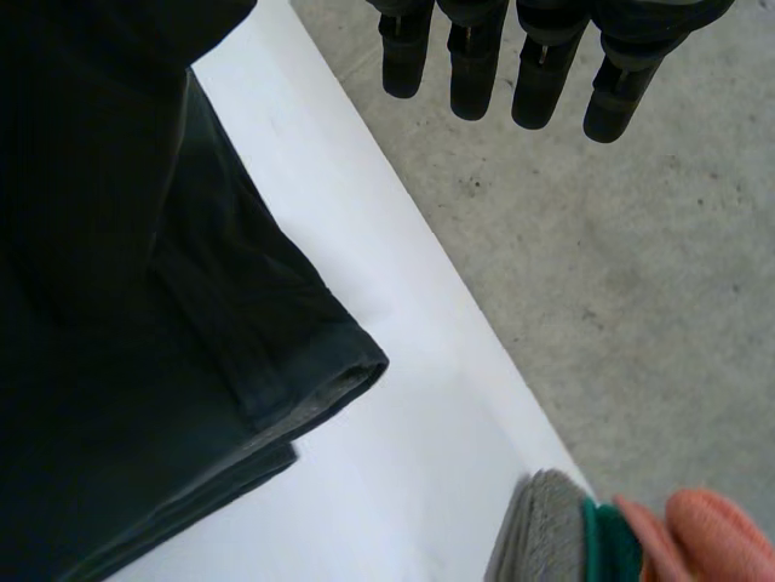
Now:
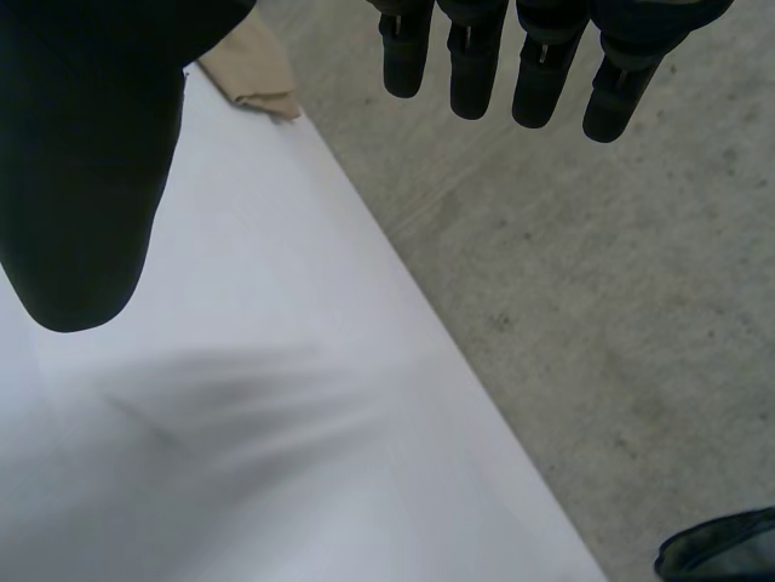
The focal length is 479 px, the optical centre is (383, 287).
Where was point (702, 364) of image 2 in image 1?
[686, 234]
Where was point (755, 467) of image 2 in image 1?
[717, 336]
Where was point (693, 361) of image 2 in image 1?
[676, 231]
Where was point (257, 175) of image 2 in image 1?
out of view
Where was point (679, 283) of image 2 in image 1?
[677, 142]
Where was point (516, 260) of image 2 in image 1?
[493, 111]
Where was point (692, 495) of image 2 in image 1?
[652, 363]
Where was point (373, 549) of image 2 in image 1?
[351, 475]
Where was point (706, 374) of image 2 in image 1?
[688, 244]
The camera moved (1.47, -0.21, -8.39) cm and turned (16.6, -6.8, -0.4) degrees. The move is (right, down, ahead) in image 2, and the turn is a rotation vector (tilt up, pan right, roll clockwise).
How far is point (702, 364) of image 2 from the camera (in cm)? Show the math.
Match in image 1: (686, 234)
Lens distortion: small
With the camera's turn undone = (686, 234) rotated by (-16.6, 6.8, 0.4) degrees = (777, 378)
Shift in x = 777 - 702 = 75 px
Pixels from centre = 777 - 383 = 394 px
Depth = (focal length * move right - pixels from centre * move ahead) / shift = (479 * 1.47 - 394 * (-8.39)) / 75 = (704.13 - (-3305.66)) / 75 = 4009.79 / 75 = 53.5 cm
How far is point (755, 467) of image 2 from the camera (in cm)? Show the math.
Match in image 1: (717, 336)
Lens distortion: small
With the camera's turn undone = (717, 336) rotated by (-16.6, 6.8, 0.4) degrees = (842, 502)
Shift in x = 842 - 755 = 87 px
Pixels from centre = 842 - 383 = 459 px
Depth = (focal length * move right - pixels from centre * move ahead) / shift = (479 * 1.47 - 459 * (-8.39)) / 87 = (704.13 - (-3851.01)) / 87 = 4555.14 / 87 = 52.4 cm
